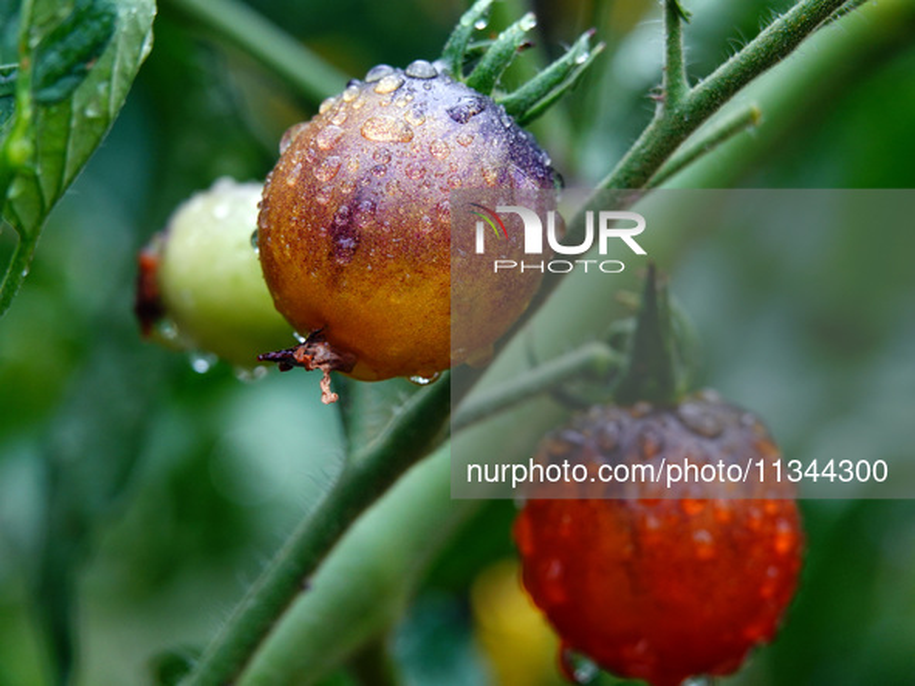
Prompt: How far away from the viewer does the green unripe tomato at x=219, y=276 sit?
Response: 0.182 meters

Prompt: closest to cam between point x=225, y=160 and the green stem at x=538, y=383?
Response: The green stem at x=538, y=383

Prompt: From where this photo was taken, how far away is point x=104, y=50?
Response: 0.137 meters

Prompt: How far is the green unripe tomato at x=219, y=276 away from the green stem at x=538, y=383?
Response: 0.037 meters

Prompt: Camera distance of point x=411, y=321?
Response: 0.138 meters

Prompt: How long would a straight line from point x=325, y=290 to point x=104, y=50 be?
Response: 0.027 meters

